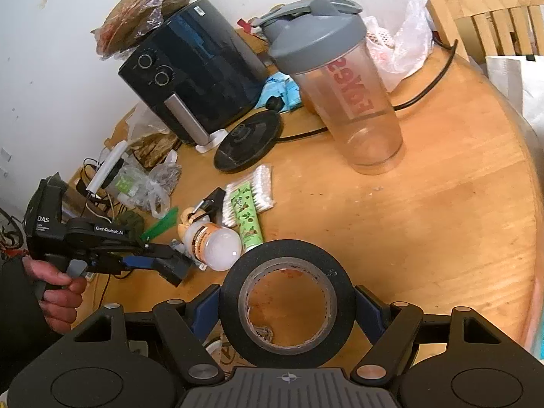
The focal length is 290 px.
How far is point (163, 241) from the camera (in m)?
0.437
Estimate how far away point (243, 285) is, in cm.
12.2
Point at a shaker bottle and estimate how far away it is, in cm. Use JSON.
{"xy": [317, 34], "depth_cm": 16.7}
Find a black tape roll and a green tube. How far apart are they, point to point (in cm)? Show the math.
Black tape roll: at (306, 257), depth ≈ 12.5 cm
Green tube: at (243, 205), depth ≈ 34.3 cm
Offset in the image plane ≈ 7.8 cm
Depth offset = 34.3 - 12.5 = 21.8 cm
Distance = sqrt(offset in the image plane^2 + depth offset^2) = sqrt(7.8^2 + 21.8^2) = 23.2 cm
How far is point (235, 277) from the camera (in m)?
0.123
